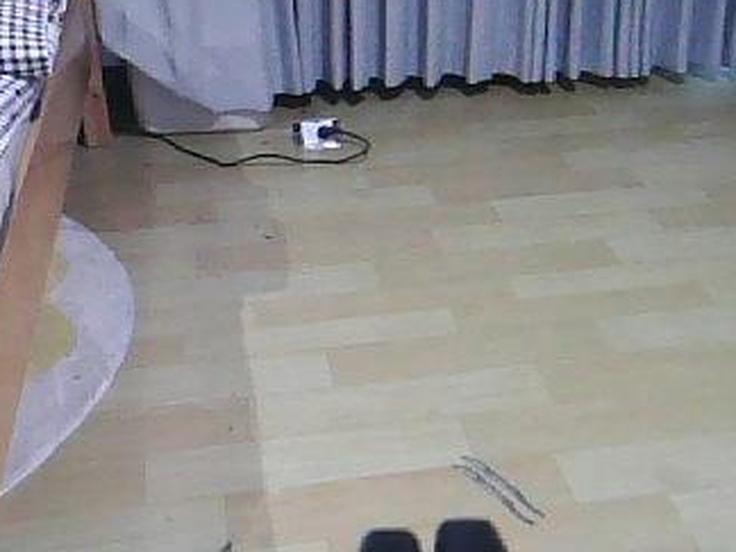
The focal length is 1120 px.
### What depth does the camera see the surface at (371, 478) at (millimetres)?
approx. 1633 mm

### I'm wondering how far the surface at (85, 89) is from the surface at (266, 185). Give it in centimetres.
approx. 44.4 cm

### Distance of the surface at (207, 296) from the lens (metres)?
approx. 2.148 m

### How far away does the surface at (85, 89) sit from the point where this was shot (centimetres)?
approx. 252.8 cm

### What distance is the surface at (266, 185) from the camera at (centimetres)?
approx. 263.5 cm

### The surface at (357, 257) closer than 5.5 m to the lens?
yes

